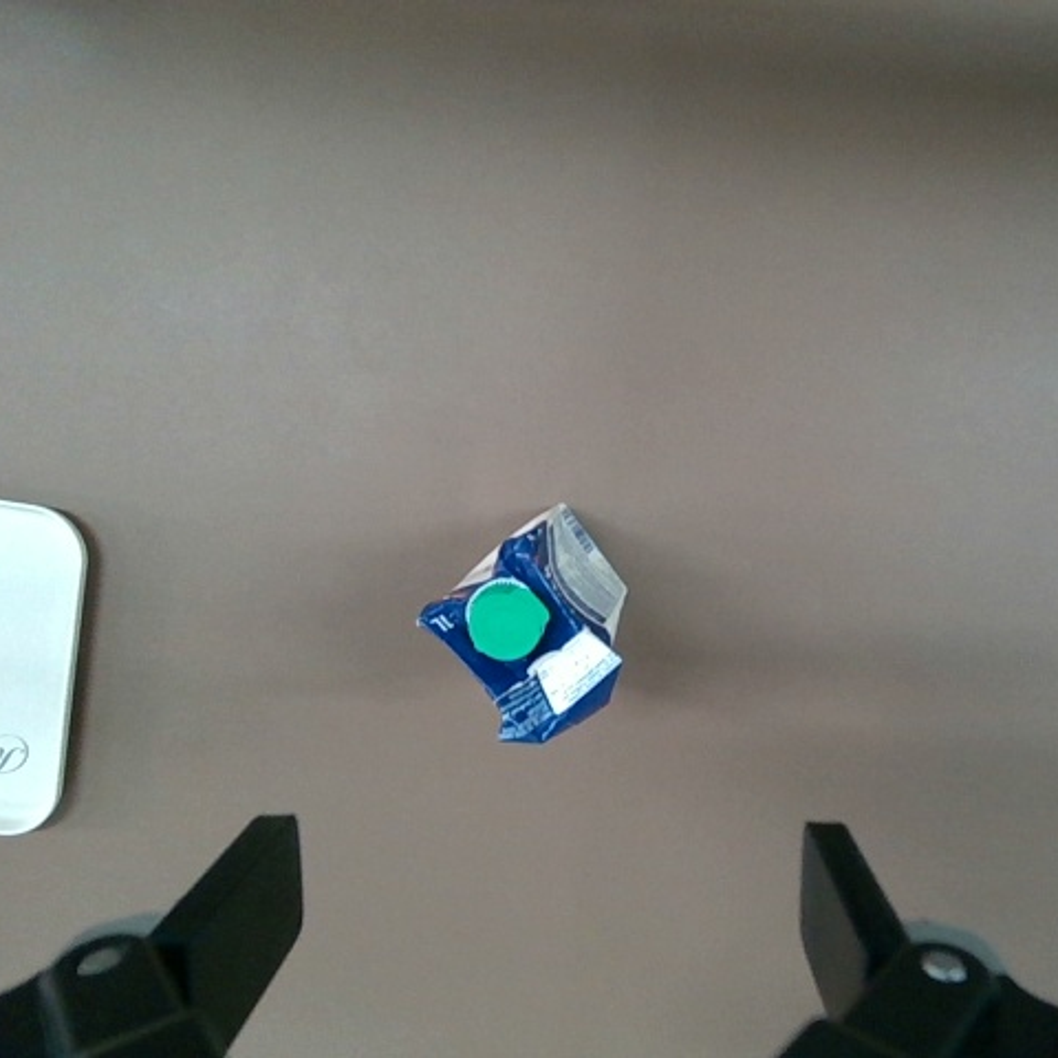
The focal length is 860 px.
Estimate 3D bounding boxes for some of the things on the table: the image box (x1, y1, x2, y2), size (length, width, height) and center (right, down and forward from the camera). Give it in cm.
- blue milk carton: [419, 505, 626, 743]; [7.8, 6.8, 19.2]; [1.2, 3.8, 45.6] cm

